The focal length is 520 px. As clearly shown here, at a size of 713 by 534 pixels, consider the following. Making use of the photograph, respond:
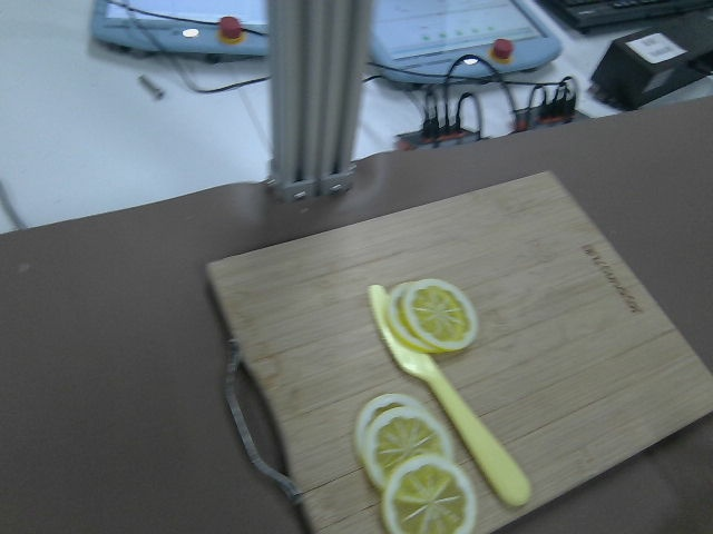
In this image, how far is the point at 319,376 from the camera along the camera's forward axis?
347 millimetres

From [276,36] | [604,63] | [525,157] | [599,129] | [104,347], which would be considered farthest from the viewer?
[604,63]

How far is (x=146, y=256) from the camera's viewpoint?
0.391 meters

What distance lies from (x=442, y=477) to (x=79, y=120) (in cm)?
54.6

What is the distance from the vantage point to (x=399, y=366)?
360 mm

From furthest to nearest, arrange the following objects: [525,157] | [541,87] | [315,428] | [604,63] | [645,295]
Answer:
[604,63], [541,87], [525,157], [645,295], [315,428]

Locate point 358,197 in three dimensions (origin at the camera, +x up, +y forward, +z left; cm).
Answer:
(6.3, 44.7, -0.1)

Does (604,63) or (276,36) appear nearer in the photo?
(276,36)

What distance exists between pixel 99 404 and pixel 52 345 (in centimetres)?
5.5

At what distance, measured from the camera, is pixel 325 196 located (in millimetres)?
442

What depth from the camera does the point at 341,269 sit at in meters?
0.394

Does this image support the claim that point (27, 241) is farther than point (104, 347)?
Yes

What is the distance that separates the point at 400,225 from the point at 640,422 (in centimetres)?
22.8

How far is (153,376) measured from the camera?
34.5cm

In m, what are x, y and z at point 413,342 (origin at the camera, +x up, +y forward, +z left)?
(-0.050, 0.359, -0.039)

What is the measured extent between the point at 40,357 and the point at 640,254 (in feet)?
1.613

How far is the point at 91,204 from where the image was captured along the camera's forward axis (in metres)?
0.532

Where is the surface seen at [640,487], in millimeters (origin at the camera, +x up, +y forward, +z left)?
(-152, 361, -198)

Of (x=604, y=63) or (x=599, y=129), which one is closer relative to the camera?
(x=599, y=129)

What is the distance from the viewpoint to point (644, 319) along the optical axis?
415mm

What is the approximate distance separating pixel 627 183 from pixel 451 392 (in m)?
0.319

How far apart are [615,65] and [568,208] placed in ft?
1.303

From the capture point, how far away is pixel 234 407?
34.1 centimetres
